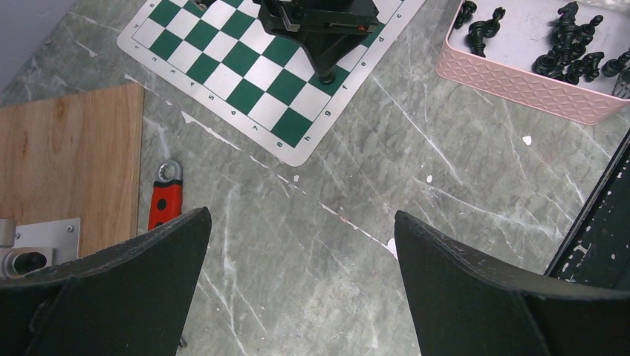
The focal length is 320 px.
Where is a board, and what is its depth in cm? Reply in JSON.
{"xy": [237, 67], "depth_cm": 40.5}
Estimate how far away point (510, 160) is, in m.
0.326
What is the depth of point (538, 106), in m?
0.327
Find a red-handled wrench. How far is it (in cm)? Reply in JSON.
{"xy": [165, 211], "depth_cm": 36.4}
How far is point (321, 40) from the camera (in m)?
0.300
